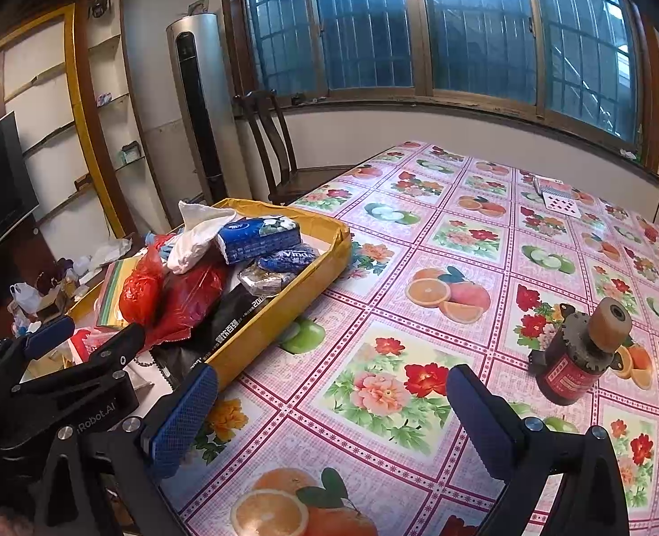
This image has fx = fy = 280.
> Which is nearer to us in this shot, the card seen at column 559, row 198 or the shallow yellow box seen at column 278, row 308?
shallow yellow box
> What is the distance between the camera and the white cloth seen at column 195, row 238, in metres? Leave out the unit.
0.229
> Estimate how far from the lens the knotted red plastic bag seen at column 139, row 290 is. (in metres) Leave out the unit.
0.197
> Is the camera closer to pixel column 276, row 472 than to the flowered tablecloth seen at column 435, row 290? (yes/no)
Yes
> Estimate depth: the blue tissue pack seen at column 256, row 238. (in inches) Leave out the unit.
9.0
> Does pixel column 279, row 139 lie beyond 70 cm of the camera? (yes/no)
Yes
